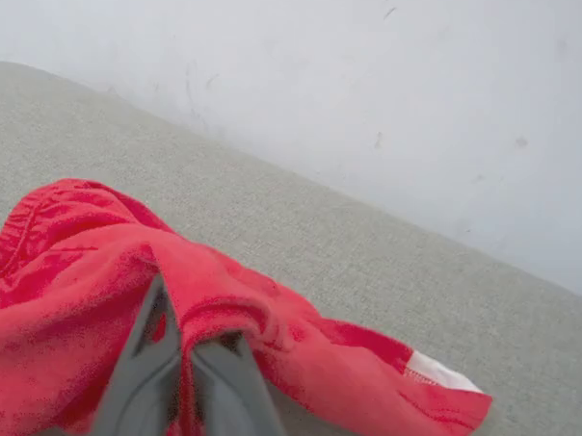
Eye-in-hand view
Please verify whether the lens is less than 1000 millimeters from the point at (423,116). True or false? True.
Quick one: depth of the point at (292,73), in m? Around 0.562 meters.
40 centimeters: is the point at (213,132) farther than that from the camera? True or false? True.
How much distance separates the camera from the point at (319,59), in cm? Its depth is about 53.7 centimeters.
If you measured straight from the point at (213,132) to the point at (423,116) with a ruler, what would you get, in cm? I'd say 27.5 centimeters.
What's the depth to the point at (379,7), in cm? It's 48.7 centimeters away.
